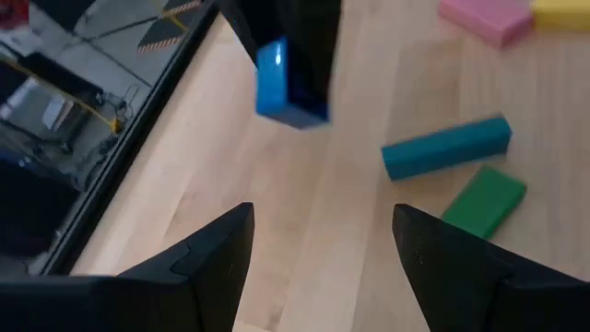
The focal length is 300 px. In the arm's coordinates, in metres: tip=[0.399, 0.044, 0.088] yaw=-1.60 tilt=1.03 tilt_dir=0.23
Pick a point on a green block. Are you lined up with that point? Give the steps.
Green block: pixel (492, 194)
Where the gripper would land if lowered straight down: (375, 283)
Error right in the picture ≈ 0.074 m
Error up in the picture ≈ 0.035 m
Picture right, in the arm's axes = (cos(yaw), sin(yaw)) = (cos(-1.60), sin(-1.60)) = (-0.029, -1.000)
Picture up, in the arm's axes = (-sin(yaw), cos(yaw)) = (1.000, -0.029)
Move = error right × picture right + error up × picture up = 0.074 × (-0.029, -1.000) + 0.035 × (1.000, -0.029) = (0.033, -0.075) m
Target = tip + move = (0.399, 0.044) + (0.033, -0.075) = (0.432, -0.031) m
Distance to move = √(0.033² + (-0.075)²) = 0.082 m
Lined up (within 0.02 m)? 0.082 ≥ 0.02, so no
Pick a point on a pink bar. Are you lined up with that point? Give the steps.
Pink bar: pixel (499, 18)
Where the gripper would land if lowered straight down: (375, 283)
Error right in the picture ≈ 0.123 m
Error up in the picture ≈ 0.169 m
Picture right, in the arm's axes = (cos(yaw), sin(yaw)) = (cos(-1.60), sin(-1.60)) = (-0.029, -1.000)
Picture up, in the arm's axes = (-sin(yaw), cos(yaw)) = (1.000, -0.029)
Move = error right × picture right + error up × picture up = 0.123 × (-0.029, -1.000) + 0.169 × (1.000, -0.029) = (0.165, -0.128) m
Target = tip + move = (0.399, 0.044) + (0.165, -0.128) = (0.564, -0.084) m
Distance to move = √(0.165² + (-0.128)²) = 0.209 m
Lined up (within 0.02 m)? 0.209 ≥ 0.02, so no
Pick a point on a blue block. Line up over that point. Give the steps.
Blue block: pixel (464, 143)
Where the gripper would land if lowered straight down: (375, 283)
Error right in the picture ≈ 0.068 m
Error up in the picture ≈ 0.067 m
Picture right, in the arm's axes = (cos(yaw), sin(yaw)) = (cos(-1.60), sin(-1.60)) = (-0.029, -1.000)
Picture up, in the arm's axes = (-sin(yaw), cos(yaw)) = (1.000, -0.029)
Move = error right × picture right + error up × picture up = 0.068 × (-0.029, -1.000) + 0.067 × (1.000, -0.029) = (0.065, -0.070) m
Target = tip + move = (0.399, 0.044) + (0.065, -0.070) = (0.464, -0.026) m
Distance to move = √(0.065² + (-0.070)²) = 0.096 m
Lined up to begin with (within 0.02 m)? 0.096 ≥ 0.02, so no
